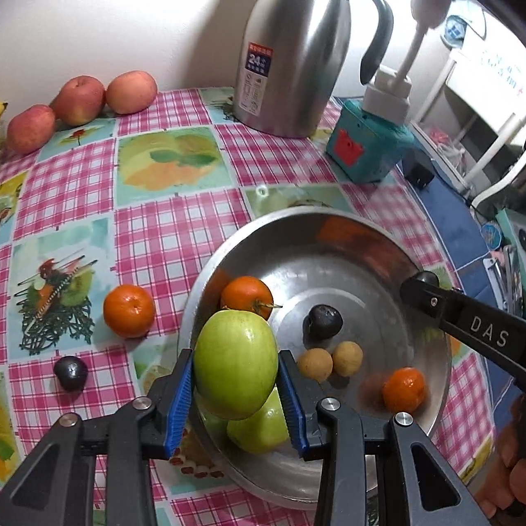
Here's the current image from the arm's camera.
<question>If you stuck a marker halfway between the green apple and the dark plum, which side of the marker would the green apple be on, right or left?
A: right B: left</question>
<answer>A</answer>
<question>With a barrier placed midway between the dark fruit at (325,321) and the tangerine at (129,311), which side of it in the image, left or right, would the arm reach to grab the dark fruit at (325,321)?
A: left B: right</question>
<answer>B</answer>
<question>To widen the gap between the tangerine at (129,311) and the dark fruit at (325,321) by moving only the dark fruit at (325,321), should it be shoved right or left in the image?
A: right B: left</question>
<answer>A</answer>
<question>Would the teal box at (368,144) be cut away before the middle if you cropped the photo bit by bit from its left side?
A: no B: yes</question>
<answer>A</answer>
<question>To slide the steel bowl at (430,349) toward the centre of the photo, which side of it should I push, left or right?
A: left B: right</question>
<answer>B</answer>
<question>To slide the dark plum horizontally in the image until it touches the green apple, which way does the dark plum move, right or left?
A: left B: right</question>
<answer>B</answer>
